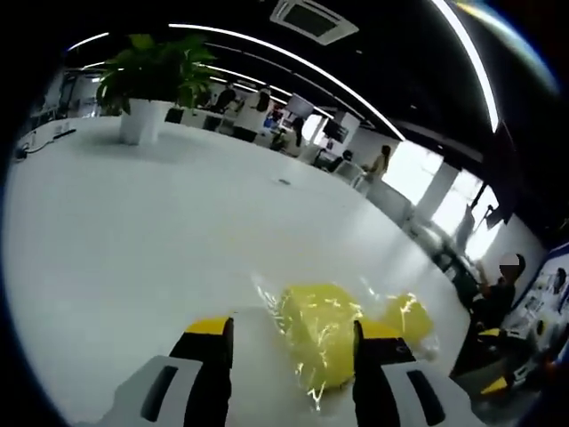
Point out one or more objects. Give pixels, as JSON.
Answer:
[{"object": "potted plant", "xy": [151, 84]}]

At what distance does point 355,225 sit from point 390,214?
1169 mm

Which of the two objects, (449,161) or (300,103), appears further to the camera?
(449,161)

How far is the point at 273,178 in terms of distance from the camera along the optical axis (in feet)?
1.715

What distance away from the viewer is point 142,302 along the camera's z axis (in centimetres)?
10.6

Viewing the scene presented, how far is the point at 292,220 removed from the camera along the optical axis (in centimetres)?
35.0

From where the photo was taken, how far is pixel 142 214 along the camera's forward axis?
17.7 cm

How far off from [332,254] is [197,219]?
0.217 meters

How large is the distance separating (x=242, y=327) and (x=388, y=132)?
6500 mm

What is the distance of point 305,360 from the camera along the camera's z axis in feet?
0.353

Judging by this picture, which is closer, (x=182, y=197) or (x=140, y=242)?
(x=140, y=242)

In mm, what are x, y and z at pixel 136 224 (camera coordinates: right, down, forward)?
(-181, -9, 160)

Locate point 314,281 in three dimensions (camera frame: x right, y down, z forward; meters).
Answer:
(0.025, 0.062, 0.232)

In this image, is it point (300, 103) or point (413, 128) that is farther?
point (413, 128)

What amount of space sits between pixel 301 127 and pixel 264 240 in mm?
2794

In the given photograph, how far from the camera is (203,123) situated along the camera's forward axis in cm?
231.5

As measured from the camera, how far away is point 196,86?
0.343 metres

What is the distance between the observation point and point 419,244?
190.3 centimetres
